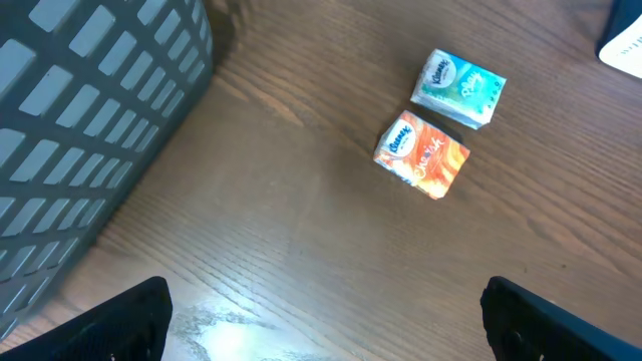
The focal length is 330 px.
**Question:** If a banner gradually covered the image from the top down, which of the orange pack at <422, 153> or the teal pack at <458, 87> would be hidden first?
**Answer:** the teal pack

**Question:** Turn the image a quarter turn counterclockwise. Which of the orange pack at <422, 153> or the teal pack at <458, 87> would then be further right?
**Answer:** the orange pack

